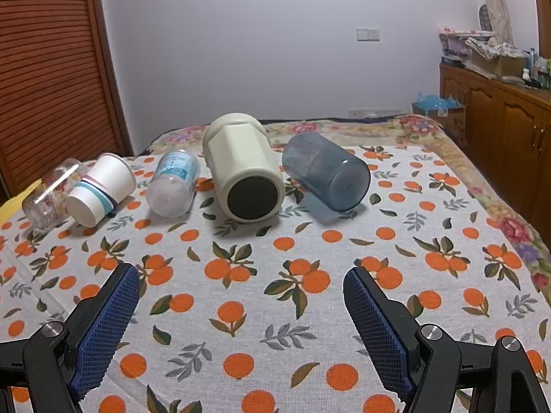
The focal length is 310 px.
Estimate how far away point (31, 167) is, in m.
0.841
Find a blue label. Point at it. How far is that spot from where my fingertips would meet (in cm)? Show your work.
Where the fingertips would meet: pixel (244, 270), depth ≈ 12.9 cm
Blue label: pixel (179, 164), depth ≈ 36.4 cm
Ahead = object depth − fingertip depth = 36.4 − 12.9 = 23.5 cm
Right of the fingertips ≈ -7.7 cm
Down from the fingertips ≈ -6.3 cm
Total distance = √(ahead² + right² + down²) = √(23.5² + (-7.7)² + (-6.3)²) = 25.5 cm
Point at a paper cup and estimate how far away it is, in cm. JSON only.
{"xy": [110, 182], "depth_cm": 36.3}
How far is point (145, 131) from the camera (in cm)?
247.9
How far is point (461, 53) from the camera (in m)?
1.526
